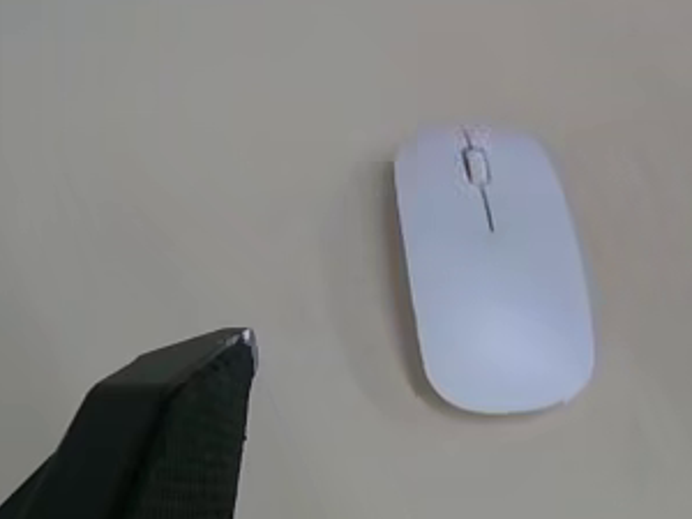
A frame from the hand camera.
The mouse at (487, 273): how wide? Approximately 5.6 centimeters
